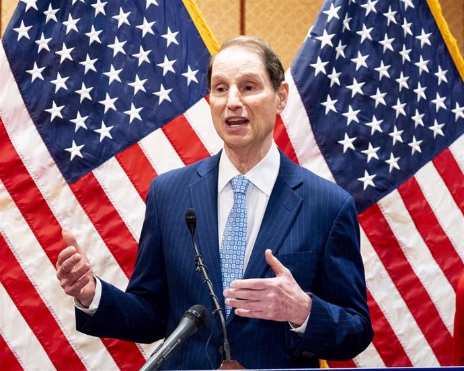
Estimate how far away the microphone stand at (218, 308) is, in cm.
317.4
